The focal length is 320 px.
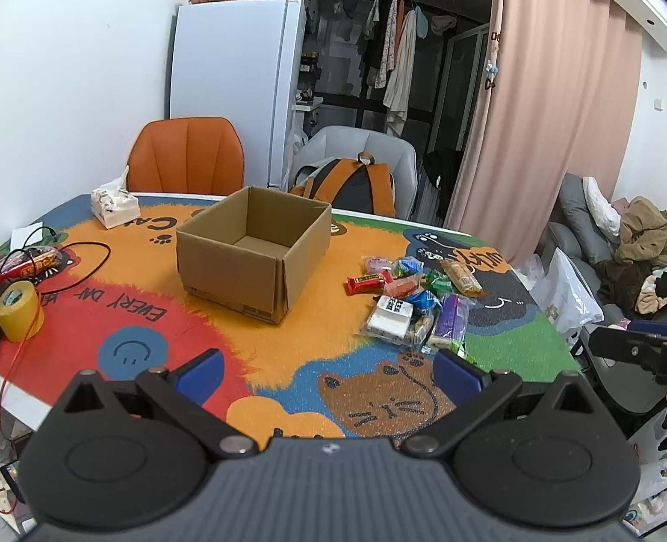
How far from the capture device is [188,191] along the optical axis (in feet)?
3.904

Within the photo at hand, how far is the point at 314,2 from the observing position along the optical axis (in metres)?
2.045

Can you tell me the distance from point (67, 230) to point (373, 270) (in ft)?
2.211

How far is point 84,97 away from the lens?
2.087ft

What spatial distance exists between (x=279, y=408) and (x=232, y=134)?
3.766 ft

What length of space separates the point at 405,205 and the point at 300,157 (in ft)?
1.419

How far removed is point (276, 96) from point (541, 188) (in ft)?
5.733

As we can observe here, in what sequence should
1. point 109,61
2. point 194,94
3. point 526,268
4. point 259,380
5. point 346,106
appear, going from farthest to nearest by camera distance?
point 346,106 → point 526,268 → point 194,94 → point 109,61 → point 259,380

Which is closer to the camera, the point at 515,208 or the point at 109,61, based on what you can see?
the point at 109,61

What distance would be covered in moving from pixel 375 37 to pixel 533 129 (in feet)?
5.114

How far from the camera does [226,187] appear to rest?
1.194m

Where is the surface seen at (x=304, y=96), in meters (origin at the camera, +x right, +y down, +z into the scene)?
(-0.287, -1.734, 2.823)

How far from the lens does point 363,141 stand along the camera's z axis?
3.807 feet

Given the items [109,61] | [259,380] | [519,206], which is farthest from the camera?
[519,206]

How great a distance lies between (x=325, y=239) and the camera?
1.704 feet

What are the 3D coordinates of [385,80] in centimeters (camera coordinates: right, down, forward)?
(43.8, -159.9, 231.9)

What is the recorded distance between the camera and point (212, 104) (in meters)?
1.144

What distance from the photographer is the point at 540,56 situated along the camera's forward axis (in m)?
1.302

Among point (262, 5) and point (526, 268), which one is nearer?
point (262, 5)

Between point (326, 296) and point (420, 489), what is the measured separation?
16.87 inches

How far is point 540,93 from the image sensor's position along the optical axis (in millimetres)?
1432

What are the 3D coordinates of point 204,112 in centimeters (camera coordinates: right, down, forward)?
(-54.7, -67.5, 115.9)
